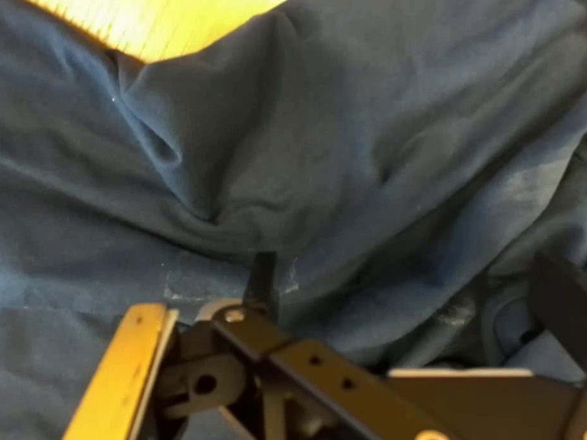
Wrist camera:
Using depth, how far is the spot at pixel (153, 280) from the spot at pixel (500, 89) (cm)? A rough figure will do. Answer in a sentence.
My estimate is 16 centimeters.
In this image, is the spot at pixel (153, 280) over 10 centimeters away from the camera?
yes
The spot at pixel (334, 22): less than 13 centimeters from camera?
no
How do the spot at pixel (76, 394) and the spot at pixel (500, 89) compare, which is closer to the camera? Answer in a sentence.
Pretty sure it's the spot at pixel (500, 89).
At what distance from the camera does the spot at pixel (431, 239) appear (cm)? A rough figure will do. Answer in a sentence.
I'd estimate 21 centimeters.
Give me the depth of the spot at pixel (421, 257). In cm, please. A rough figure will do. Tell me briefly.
About 21 centimeters from the camera.
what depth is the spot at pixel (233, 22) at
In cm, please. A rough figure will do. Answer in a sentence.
I'd estimate 20 centimeters.
